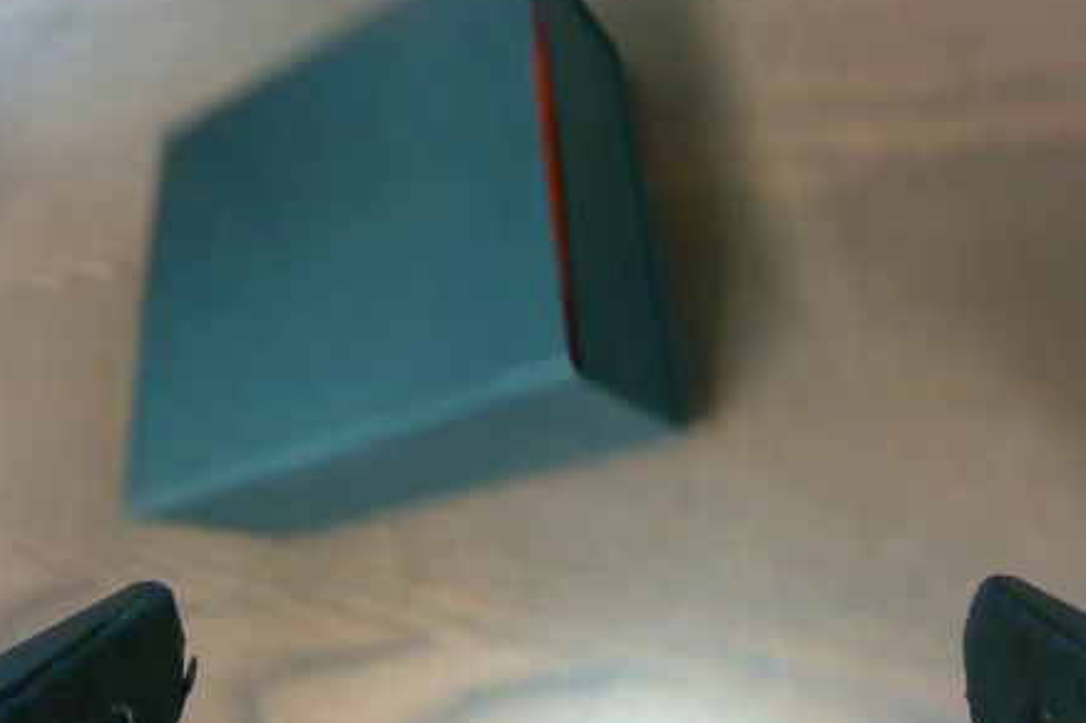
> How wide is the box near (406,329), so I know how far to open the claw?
Roughly 20.8 cm
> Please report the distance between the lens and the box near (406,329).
Roughly 25.0 cm
